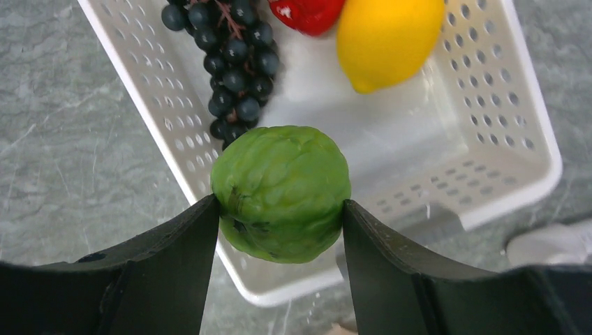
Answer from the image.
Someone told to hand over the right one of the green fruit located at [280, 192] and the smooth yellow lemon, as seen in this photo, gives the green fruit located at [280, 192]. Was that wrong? yes
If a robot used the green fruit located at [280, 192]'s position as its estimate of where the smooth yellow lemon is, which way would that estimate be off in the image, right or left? left
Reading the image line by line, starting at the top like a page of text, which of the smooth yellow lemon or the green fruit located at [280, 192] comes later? the green fruit
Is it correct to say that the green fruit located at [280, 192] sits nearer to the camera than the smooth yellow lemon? yes
